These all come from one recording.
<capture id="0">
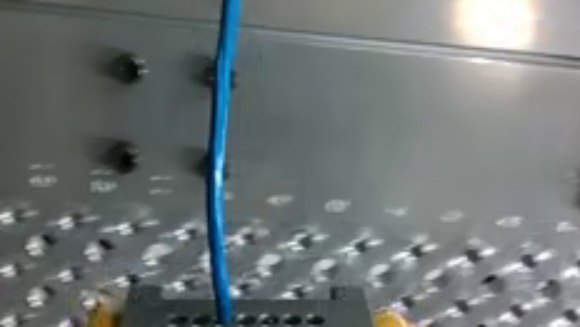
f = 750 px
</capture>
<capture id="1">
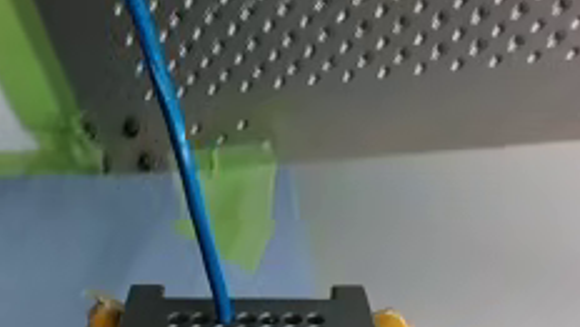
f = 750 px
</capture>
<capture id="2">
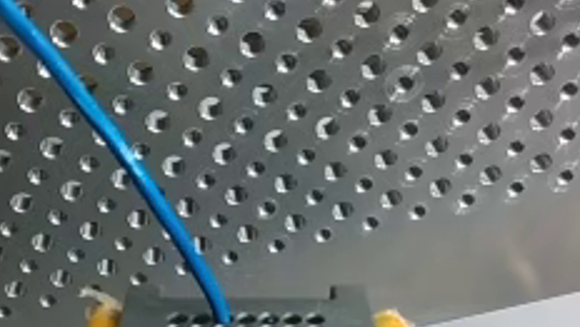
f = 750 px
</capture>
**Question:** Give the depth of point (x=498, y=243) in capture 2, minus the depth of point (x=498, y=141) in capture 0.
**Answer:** 7.1 cm

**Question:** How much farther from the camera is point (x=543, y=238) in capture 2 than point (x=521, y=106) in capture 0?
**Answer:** 7.6 cm

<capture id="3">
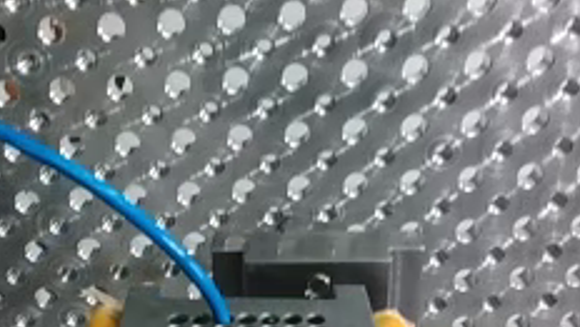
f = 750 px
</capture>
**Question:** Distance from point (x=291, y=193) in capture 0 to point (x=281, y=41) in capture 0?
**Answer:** ~5.1 cm

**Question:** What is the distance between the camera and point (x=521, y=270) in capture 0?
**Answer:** ~27.2 cm

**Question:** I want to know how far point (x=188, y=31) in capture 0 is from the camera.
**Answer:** ~23.9 cm

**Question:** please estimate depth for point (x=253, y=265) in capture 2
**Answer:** ~31.6 cm

